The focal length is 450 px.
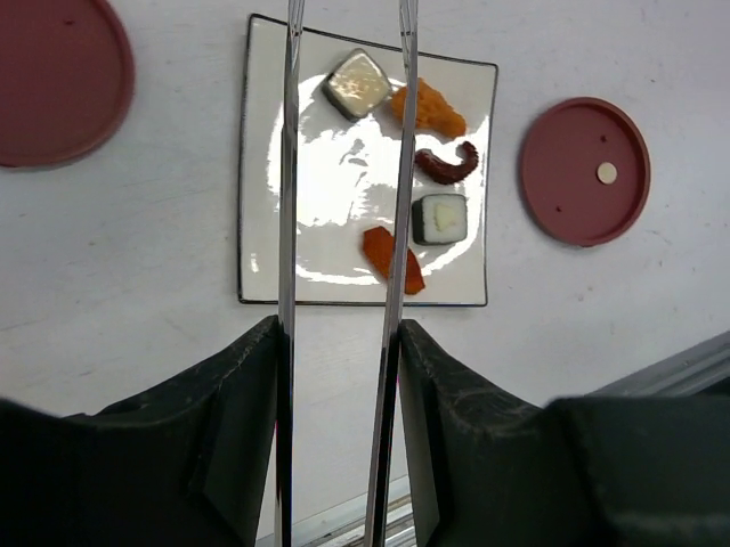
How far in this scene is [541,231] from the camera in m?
0.439

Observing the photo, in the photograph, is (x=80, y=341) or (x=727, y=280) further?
(x=727, y=280)

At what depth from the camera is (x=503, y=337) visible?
0.430 m

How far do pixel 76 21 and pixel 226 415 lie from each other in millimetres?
347

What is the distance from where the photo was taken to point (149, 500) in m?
0.061

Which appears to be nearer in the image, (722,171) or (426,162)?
(426,162)

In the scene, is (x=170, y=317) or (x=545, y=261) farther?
(x=545, y=261)

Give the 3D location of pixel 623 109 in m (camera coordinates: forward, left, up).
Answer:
(0.465, -0.280, 0.176)

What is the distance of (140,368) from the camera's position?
1.101ft

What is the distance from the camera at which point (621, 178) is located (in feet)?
1.490

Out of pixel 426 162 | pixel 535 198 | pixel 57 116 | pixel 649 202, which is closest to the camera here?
pixel 57 116

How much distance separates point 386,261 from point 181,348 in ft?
0.571

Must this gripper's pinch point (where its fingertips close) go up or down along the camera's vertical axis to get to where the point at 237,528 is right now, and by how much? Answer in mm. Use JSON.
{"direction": "down", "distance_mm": 39}

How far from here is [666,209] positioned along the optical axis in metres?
0.487

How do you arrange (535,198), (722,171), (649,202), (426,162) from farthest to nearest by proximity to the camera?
1. (722,171)
2. (649,202)
3. (535,198)
4. (426,162)

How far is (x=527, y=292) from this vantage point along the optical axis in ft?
1.434

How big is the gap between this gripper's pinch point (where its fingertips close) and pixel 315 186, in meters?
0.231

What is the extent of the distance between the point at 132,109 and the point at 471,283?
1.001ft

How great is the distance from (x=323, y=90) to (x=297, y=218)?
10.2 centimetres

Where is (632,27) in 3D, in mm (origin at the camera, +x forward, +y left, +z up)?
(465, -290, 263)

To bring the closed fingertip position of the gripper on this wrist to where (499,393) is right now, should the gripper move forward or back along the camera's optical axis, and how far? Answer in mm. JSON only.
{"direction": "back", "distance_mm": 65}

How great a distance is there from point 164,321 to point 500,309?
29.7 cm

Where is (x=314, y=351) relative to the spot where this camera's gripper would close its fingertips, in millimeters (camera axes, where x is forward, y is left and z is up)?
(225, 30, -45)

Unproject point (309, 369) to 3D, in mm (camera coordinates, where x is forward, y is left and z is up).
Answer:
(374, 39, -77)

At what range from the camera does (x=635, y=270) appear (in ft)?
1.566

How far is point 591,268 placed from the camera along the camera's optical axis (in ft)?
1.507

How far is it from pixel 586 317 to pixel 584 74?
0.810 feet
